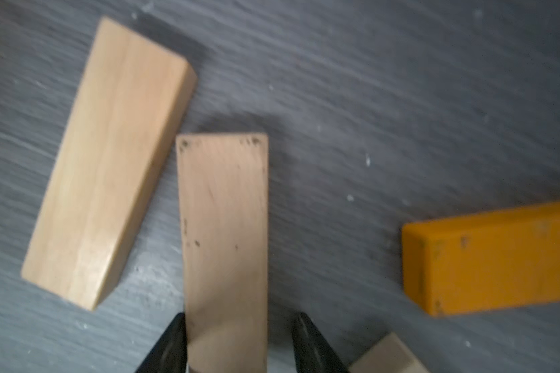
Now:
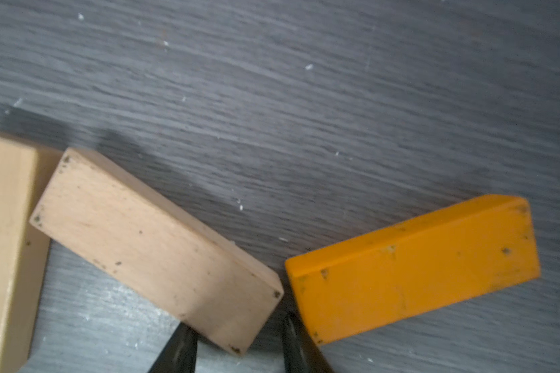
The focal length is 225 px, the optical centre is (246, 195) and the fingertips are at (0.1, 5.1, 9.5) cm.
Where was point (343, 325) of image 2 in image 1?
[468, 298]
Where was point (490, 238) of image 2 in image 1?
out of view
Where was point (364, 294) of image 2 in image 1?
[502, 270]
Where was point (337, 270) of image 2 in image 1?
[478, 240]
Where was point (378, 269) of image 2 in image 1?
[525, 246]
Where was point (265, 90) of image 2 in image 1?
[423, 33]
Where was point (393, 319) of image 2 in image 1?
[524, 301]
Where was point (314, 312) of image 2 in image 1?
[442, 280]
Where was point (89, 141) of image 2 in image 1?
[219, 63]
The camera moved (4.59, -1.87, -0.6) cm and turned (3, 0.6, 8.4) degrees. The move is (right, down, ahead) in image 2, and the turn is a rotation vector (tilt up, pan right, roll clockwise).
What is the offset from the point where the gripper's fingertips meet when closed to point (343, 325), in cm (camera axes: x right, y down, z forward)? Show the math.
In image 1: (468, 298)
Lens distortion: small
With the camera's turn undone = (468, 298) rotated by (-3, -0.6, -8.4) degrees = (482, 277)
Shift in x = 482 − 343 = 139 px
Pixels from centre = 482 − 246 = 236 px
Depth = (focal length × move right − pixels from centre × move ahead) ÷ shift = (225 × 4.59 − 236 × (-0.6)) ÷ 139 = (1032.75 − (-141.6)) ÷ 139 = 1174.35 ÷ 139 = 8.4 cm
Right of the camera ≈ 3.6 cm
Down from the camera ≈ 4.6 cm
From the fingertips = (right, down, depth) − fingertips = (3.6, 4.6, 8.4) − (0.1, 5.1, 9.5) = (3.5, -0.5, -1.1) cm
Between the fingers? maybe
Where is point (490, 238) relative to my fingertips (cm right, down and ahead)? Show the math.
In image 1: out of view, so can't triangulate
Depth ≈ 8.1 cm
Right of the camera ≈ 8.9 cm
Down from the camera ≈ 1.4 cm
From the fingertips = (right, down, depth) − fingertips = (8.9, 1.4, 8.1) − (0.1, 5.1, 9.5) = (8.8, -3.7, -1.4) cm
Between the fingers? no
